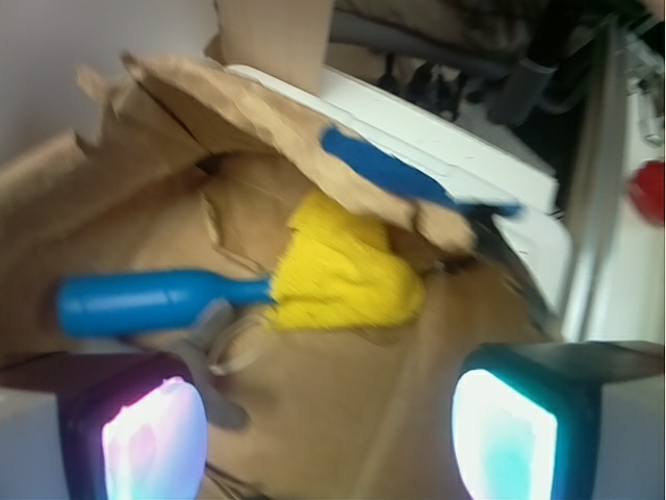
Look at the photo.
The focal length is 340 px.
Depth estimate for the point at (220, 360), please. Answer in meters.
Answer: 0.189
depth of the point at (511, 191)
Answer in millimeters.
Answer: 252
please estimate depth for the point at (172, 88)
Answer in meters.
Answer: 0.117
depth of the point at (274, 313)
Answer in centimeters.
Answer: 19.4
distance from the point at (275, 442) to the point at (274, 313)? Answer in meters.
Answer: 0.069
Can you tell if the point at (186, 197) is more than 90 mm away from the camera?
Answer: yes
